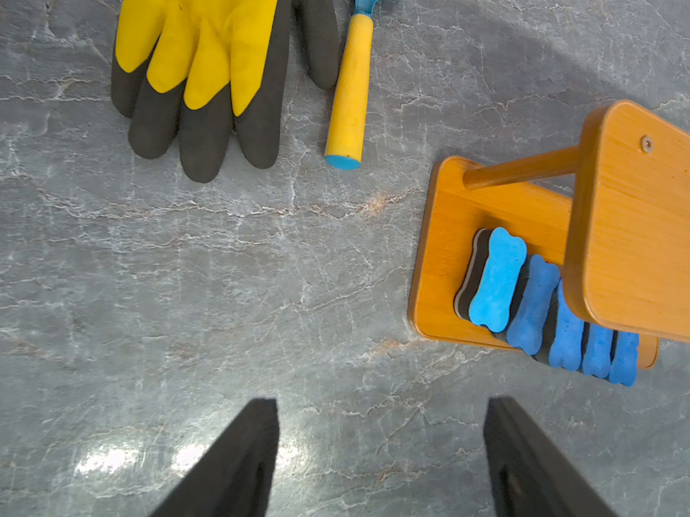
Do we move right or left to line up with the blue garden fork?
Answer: It's left for the blue garden fork.
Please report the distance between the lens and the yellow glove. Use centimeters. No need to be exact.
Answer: I'd estimate 21 centimetres.
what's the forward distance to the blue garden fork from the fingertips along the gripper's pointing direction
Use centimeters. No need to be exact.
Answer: 23 centimetres along the approach axis.
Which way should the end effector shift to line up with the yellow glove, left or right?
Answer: Left, no doubt.
